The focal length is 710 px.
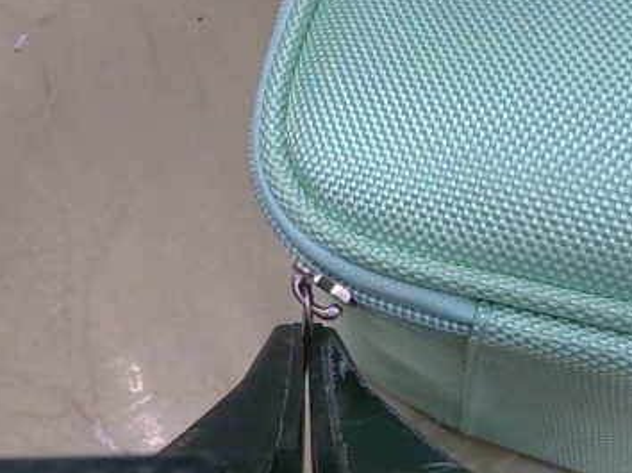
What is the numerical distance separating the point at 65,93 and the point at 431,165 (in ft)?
0.644

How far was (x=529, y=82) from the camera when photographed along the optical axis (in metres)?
0.118

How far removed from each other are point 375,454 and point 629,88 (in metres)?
0.074

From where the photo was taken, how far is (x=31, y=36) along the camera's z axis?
287 millimetres

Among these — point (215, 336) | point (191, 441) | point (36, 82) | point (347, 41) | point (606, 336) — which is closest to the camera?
point (191, 441)

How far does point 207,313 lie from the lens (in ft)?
0.719

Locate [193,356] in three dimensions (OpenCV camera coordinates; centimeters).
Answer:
(-3.7, 3.7, 21.4)

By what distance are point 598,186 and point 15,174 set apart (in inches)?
8.45

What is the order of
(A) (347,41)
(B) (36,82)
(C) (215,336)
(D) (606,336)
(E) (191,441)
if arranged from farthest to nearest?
1. (B) (36,82)
2. (C) (215,336)
3. (A) (347,41)
4. (D) (606,336)
5. (E) (191,441)

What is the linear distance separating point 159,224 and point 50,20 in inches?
4.50

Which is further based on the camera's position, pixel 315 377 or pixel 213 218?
pixel 213 218

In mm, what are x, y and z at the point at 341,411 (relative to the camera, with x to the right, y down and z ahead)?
(3, 24, 95)

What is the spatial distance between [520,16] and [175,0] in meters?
0.189

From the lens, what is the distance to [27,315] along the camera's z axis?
23.0 centimetres

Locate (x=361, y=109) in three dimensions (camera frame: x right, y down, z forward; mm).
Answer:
(8, -22, 125)

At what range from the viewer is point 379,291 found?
0.388ft

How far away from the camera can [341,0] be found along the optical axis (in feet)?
0.449

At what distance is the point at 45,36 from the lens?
285mm

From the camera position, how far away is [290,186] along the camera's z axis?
12.5cm

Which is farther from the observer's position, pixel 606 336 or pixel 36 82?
pixel 36 82

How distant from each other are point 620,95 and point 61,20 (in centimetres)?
24.1

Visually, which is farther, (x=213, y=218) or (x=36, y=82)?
(x=36, y=82)

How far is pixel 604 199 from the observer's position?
0.107 metres
